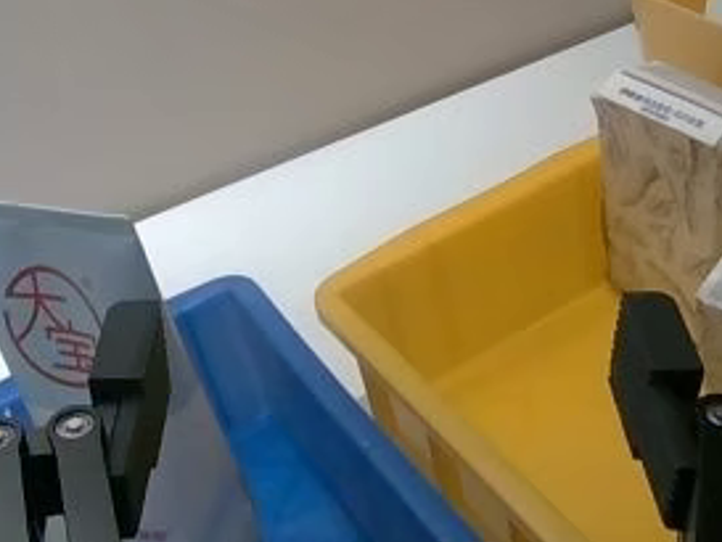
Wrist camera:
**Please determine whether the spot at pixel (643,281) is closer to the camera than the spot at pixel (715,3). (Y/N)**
Y

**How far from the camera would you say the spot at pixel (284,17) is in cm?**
55.8 cm

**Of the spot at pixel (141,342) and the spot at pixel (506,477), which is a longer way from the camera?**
the spot at pixel (506,477)

